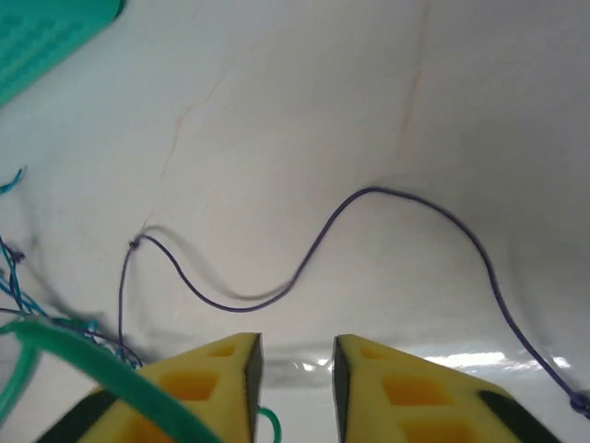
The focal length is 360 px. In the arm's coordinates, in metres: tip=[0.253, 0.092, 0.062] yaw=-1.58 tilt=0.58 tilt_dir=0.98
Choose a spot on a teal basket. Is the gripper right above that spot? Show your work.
Teal basket: at (41, 31)
Spot straight below the gripper: (362, 292)
Offset right in the picture ~ -0.144 m
Offset up in the picture ~ 0.107 m
Picture right, in the arm's axes = (cos(yaw), sin(yaw)) = (cos(-1.58), sin(-1.58)) = (-0.009, -1.000)
Picture up, in the arm's axes = (-sin(yaw), cos(yaw)) = (1.000, -0.009)
Move = offset right * picture right + offset up * picture up = -0.144 * (-0.009, -1.000) + 0.107 * (1.000, -0.009) = (0.108, 0.143) m
New position = tip + move = (0.253, 0.092) + (0.108, 0.143) = (0.361, 0.235) m
Distance to move = sqrt(0.108**2 + 0.143**2) = 0.179 m
Lined up (within 0.02 m)? 0.179 >= 0.02, so no
